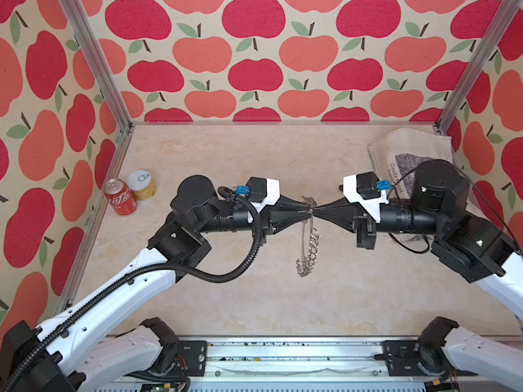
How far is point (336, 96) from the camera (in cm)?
120.1
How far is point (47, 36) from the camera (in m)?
0.856
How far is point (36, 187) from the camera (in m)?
0.793
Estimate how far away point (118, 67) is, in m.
1.101
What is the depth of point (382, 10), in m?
0.965
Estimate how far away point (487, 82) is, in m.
1.025
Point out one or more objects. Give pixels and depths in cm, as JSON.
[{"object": "red soda can", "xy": [122, 199], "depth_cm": 93.1}, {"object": "yellow can white lid", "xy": [140, 181], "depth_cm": 101.2}]
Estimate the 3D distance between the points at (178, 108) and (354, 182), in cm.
91.9
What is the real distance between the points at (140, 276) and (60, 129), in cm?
61.4
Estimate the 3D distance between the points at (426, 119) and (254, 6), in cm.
74.7
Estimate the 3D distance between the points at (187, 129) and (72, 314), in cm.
85.1
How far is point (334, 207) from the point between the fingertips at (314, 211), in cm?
3.8
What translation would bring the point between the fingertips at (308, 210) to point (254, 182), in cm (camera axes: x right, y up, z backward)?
-9.7, 5.0, -0.2
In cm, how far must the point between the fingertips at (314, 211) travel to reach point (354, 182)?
12.1
